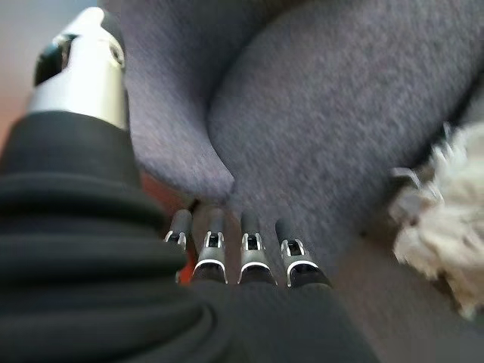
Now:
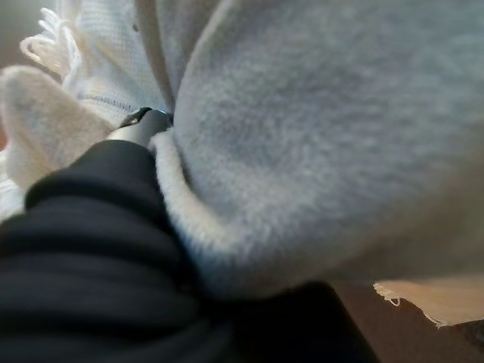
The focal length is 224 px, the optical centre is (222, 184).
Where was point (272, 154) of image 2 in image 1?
out of view
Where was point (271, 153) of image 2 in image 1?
out of view
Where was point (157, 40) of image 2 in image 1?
out of view
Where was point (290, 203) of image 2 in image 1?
out of view
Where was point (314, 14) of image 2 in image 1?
out of view
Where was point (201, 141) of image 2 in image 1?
out of view
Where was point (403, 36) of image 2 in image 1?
out of view
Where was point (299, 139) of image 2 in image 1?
out of view
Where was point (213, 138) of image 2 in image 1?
out of view
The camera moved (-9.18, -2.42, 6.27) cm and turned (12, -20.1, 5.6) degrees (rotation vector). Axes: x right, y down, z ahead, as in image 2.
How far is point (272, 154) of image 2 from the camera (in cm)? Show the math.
Same point in image 1: out of view, so can't triangulate
Depth by eye: about 6.2 cm
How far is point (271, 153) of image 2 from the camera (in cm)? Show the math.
Same point in image 1: out of view, so can't triangulate
Depth by eye: about 6.2 cm
